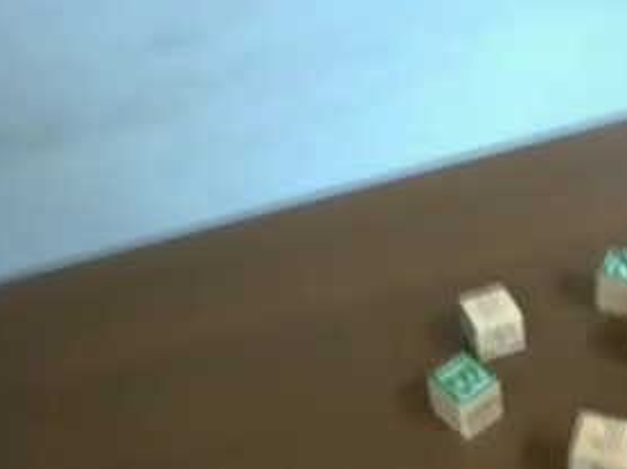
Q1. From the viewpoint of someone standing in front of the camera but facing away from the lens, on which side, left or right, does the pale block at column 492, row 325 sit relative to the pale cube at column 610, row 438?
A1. Left

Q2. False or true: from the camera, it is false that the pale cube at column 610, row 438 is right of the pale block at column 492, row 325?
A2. False

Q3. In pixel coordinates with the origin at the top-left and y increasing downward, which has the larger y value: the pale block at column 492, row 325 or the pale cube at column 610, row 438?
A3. The pale cube

